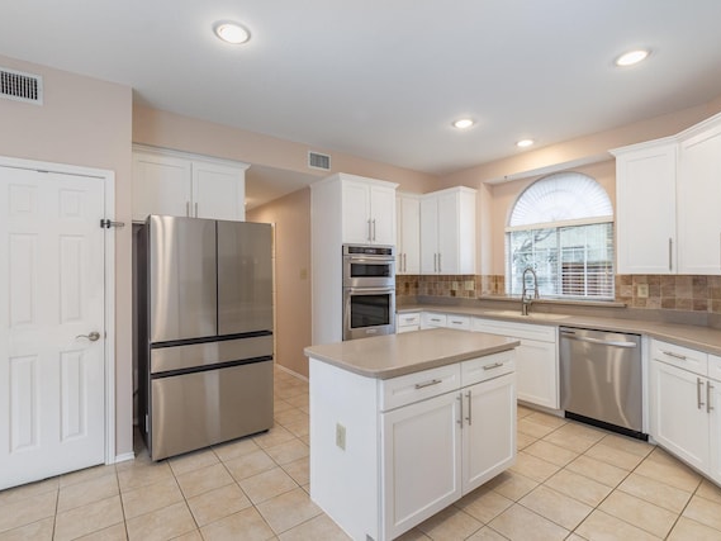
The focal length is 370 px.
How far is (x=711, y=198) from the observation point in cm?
269

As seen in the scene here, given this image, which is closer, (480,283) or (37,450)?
(37,450)

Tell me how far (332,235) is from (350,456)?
2551mm

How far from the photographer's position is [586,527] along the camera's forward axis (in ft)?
6.53

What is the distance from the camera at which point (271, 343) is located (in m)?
3.20

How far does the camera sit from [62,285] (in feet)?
8.01

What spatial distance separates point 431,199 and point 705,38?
2947 millimetres

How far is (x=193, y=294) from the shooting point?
9.09ft

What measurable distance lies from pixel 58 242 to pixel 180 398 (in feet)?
4.45

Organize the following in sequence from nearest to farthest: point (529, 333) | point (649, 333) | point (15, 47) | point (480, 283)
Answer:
point (15, 47), point (649, 333), point (529, 333), point (480, 283)

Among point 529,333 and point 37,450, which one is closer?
point 37,450

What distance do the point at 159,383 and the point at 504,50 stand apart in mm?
3205

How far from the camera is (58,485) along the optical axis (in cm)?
234

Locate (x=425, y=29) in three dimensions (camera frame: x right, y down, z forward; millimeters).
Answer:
(359, -1349, 2087)

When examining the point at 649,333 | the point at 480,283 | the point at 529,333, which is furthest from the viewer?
the point at 480,283

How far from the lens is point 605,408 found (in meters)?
3.15

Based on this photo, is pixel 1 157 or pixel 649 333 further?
pixel 649 333

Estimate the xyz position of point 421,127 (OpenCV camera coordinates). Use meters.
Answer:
(0.57, -1.35, 3.51)

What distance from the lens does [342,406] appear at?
1916 mm

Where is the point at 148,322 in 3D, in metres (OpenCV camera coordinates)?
(-1.53, 0.37, 2.65)

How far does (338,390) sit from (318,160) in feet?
9.13

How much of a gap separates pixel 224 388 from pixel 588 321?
3220 millimetres

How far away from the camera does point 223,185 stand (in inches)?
133
